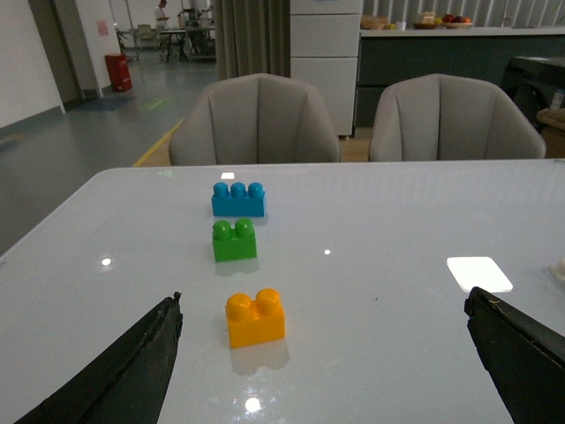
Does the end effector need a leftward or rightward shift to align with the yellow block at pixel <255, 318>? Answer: Left
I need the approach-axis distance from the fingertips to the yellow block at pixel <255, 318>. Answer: Approximately 199 millimetres
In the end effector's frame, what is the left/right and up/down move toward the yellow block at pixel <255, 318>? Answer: Left 38 millimetres, then down 217 millimetres
